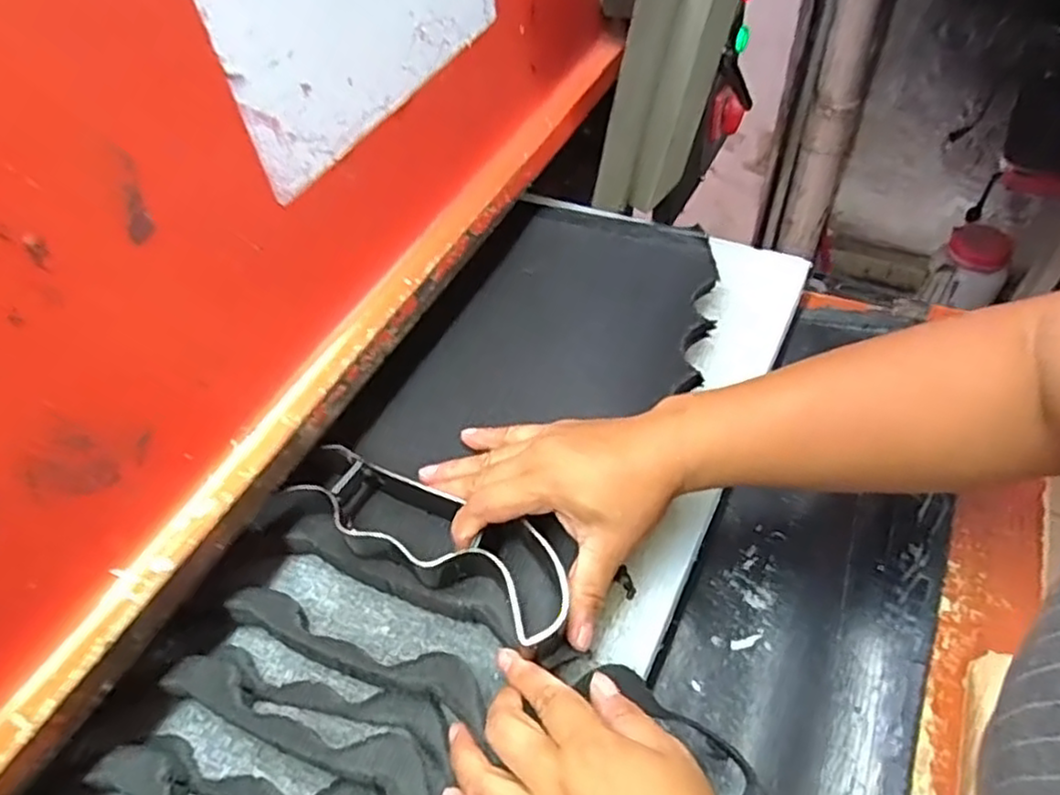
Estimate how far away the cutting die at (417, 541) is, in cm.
42.1
